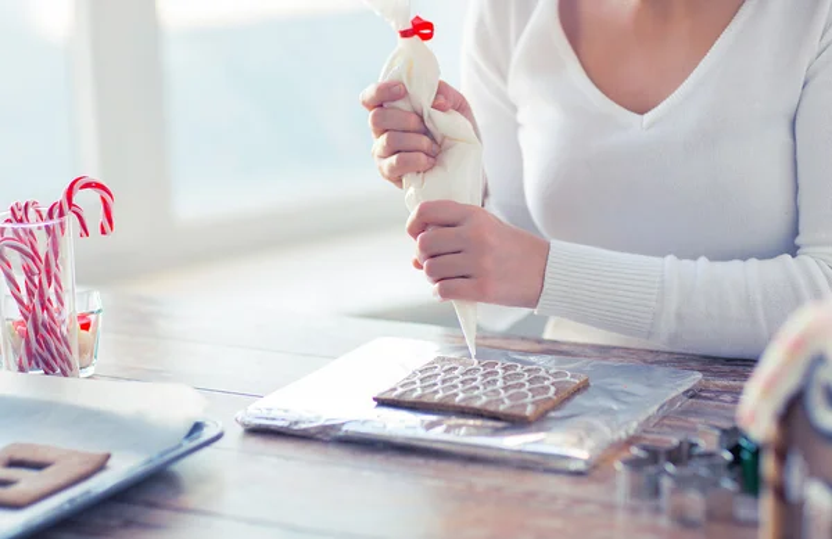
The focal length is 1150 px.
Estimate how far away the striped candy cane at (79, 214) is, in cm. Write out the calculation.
Edges: (86, 175), (86, 237)
Physical size ≈ 6.7 cm
Size in the image = 237 - 175 = 62 px
Depth = focal length × physical size / size in the image = 1150 × 6.7 / 62 = 124.3 cm
